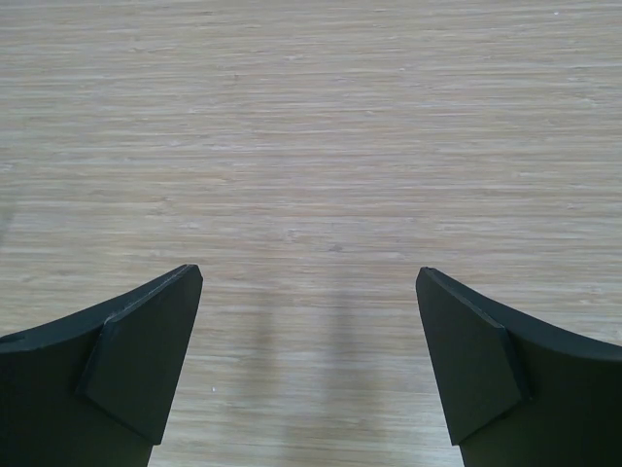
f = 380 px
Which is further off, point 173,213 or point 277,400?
Point 173,213 is deeper.
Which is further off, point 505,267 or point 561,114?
Point 561,114 is deeper.
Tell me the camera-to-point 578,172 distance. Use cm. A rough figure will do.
The camera is 28 cm from point 578,172.
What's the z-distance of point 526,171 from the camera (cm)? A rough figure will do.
Around 29 cm.
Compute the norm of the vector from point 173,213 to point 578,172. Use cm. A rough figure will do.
Approximately 31 cm.
